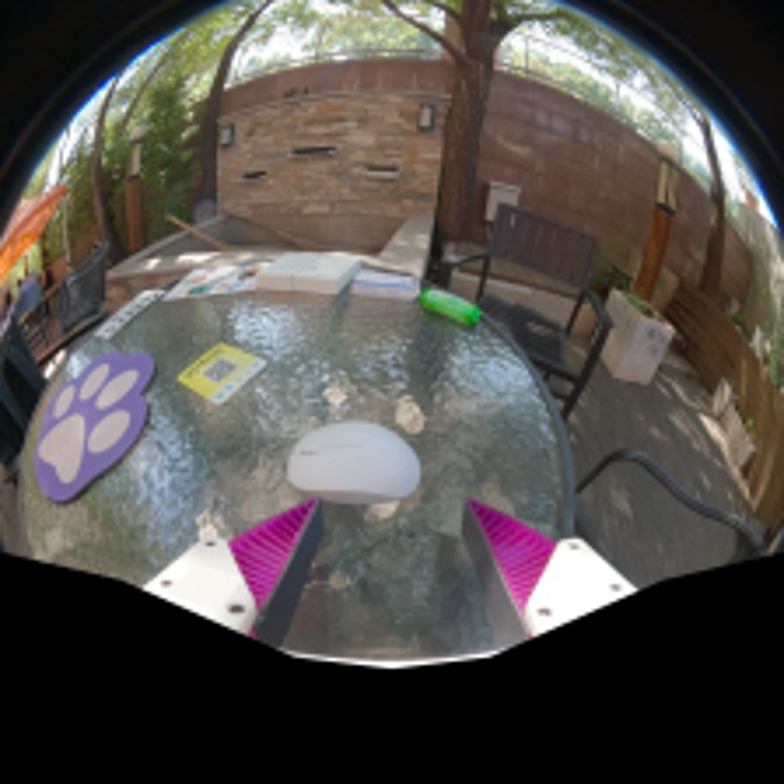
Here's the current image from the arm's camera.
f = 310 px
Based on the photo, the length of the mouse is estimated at 9.3cm.
